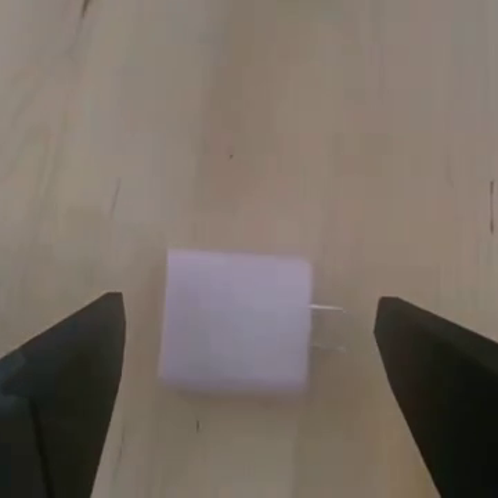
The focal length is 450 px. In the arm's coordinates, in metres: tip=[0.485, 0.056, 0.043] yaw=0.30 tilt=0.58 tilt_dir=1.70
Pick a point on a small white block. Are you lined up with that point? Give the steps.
Small white block: at (235, 332)
Going straight down, the gripper lands at: (237, 327)
Offset right in the picture ≈ -0.001 m
Offset up in the picture ≈ -0.002 m
Picture right, in the arm's axes = (cos(yaw), sin(yaw)) = (cos(0.30), sin(0.30)) = (0.955, 0.296)
Picture up, in the arm's axes = (-sin(yaw), cos(yaw)) = (-0.296, 0.955)
Move = offset right · picture right + offset up · picture up = -0.001 · (0.955, 0.296) + (-0.002) · (-0.296, 0.955) = (0.000, -0.002) m
Goal = tip + move = (0.485, 0.056) + (0.000, -0.002) = (0.485, 0.054) m
Length of the move = √(0.000² + (-0.002)²) = 0.002 m
Lined up (within 0.02 m)? 0.002 < 0.02, so yes
